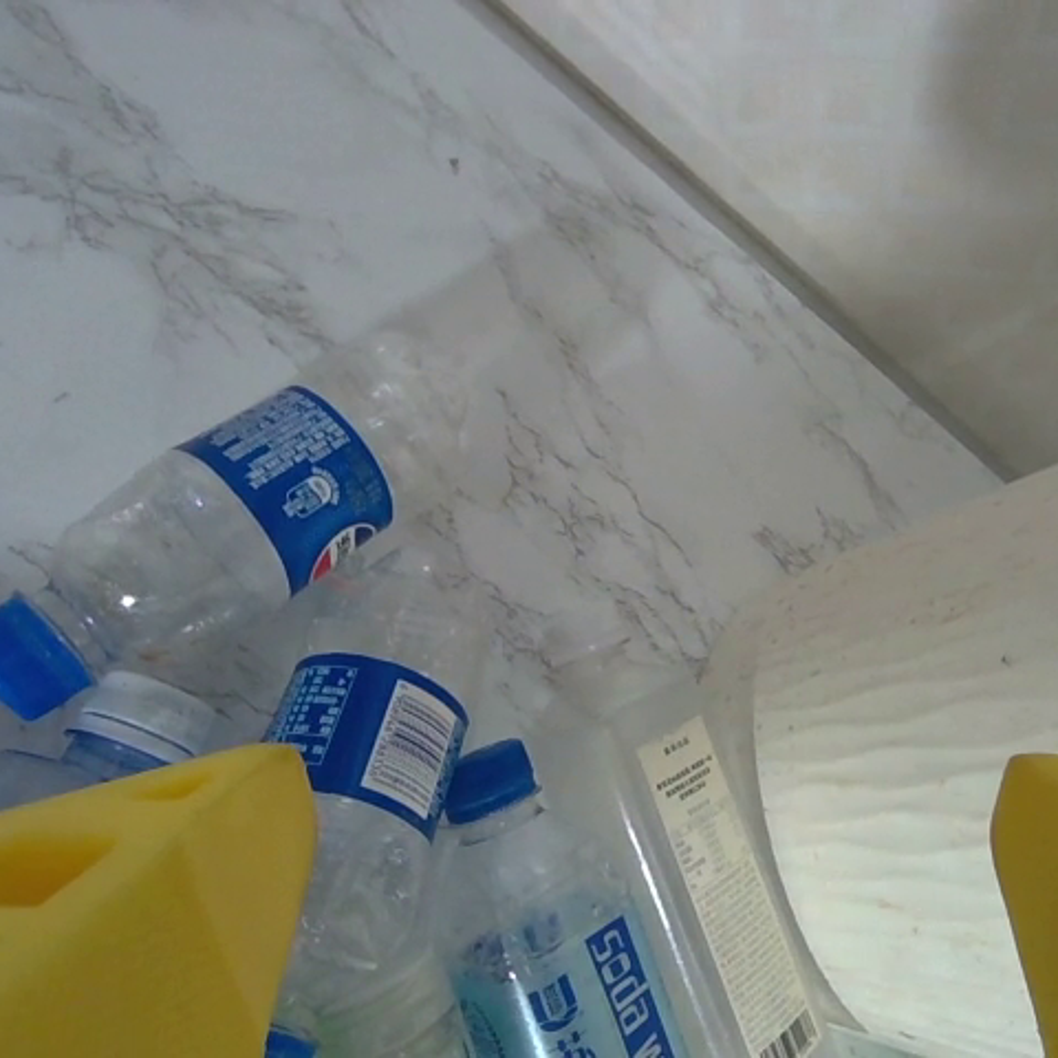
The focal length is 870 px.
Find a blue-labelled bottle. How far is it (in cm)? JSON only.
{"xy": [552, 968], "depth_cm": 26.3}
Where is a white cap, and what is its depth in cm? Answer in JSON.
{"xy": [131, 710], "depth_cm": 22.5}
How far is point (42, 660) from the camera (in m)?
0.220
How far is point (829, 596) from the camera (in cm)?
35.1
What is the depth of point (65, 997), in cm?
5.8
